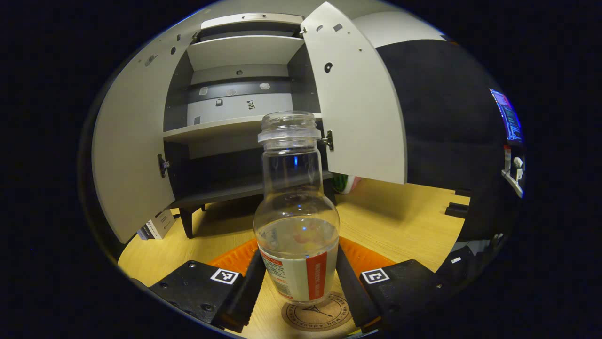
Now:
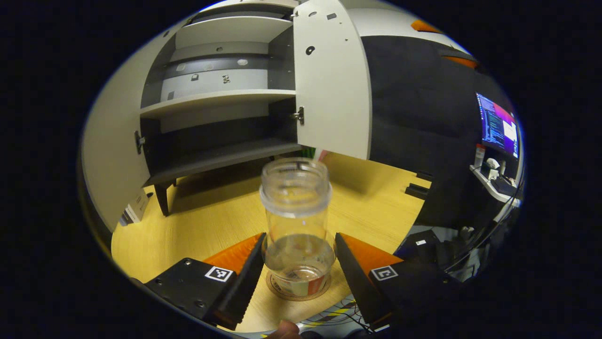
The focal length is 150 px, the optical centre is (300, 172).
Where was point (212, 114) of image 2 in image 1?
[241, 141]
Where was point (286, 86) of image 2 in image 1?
[312, 109]
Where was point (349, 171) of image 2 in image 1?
[385, 195]
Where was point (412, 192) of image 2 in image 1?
[452, 212]
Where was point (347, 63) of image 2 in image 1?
[367, 76]
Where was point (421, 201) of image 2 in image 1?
[461, 220]
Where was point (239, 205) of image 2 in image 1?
hidden
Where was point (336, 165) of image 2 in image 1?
[371, 193]
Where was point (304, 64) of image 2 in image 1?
[325, 83]
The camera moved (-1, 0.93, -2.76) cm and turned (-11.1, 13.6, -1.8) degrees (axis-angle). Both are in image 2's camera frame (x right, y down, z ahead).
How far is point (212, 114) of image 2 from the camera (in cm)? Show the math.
Match in image 1: (241, 141)
Lens distortion: too large to triangulate
Depth: about 49.8 cm
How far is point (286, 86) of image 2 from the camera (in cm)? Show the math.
Match in image 1: (312, 109)
Lens distortion: too large to triangulate
Depth: about 47.0 cm
